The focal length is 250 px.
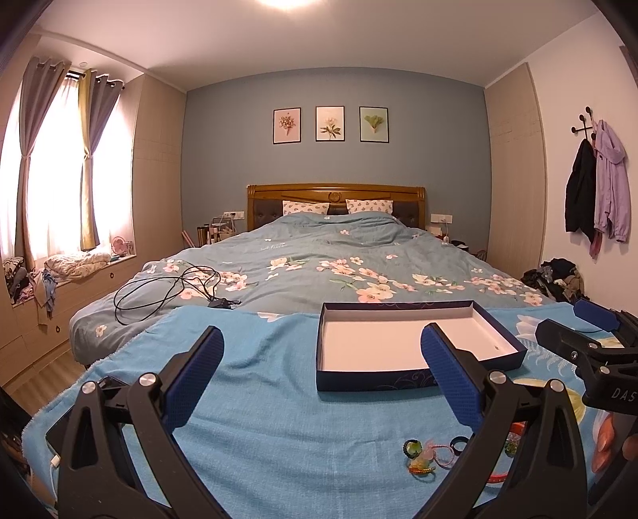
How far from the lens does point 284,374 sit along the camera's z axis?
10.91 inches

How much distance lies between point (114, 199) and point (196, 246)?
1138mm

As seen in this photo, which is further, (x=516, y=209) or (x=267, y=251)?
(x=516, y=209)

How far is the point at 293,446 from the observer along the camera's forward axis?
0.17 meters

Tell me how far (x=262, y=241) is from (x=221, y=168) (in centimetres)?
151.5

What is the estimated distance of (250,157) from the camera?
7.862ft

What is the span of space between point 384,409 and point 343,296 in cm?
42.9

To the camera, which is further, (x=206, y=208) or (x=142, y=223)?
(x=206, y=208)

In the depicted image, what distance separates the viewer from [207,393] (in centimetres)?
22.9

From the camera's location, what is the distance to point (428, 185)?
90.05 inches

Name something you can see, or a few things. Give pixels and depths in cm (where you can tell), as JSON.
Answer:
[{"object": "shallow dark-blue box", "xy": [415, 381], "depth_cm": 24.6}, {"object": "black cable", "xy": [168, 292]}, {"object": "floral duvet", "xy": [339, 256]}]

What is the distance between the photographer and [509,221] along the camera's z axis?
1.92 metres

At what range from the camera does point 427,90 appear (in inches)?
79.77

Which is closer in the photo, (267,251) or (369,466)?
(369,466)

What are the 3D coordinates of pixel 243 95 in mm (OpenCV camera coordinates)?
(-879, -1818, 2228)

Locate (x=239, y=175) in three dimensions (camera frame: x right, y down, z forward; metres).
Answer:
(-0.887, -0.888, 2.448)

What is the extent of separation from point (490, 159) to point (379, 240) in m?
1.82

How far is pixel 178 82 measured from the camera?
75.66 inches
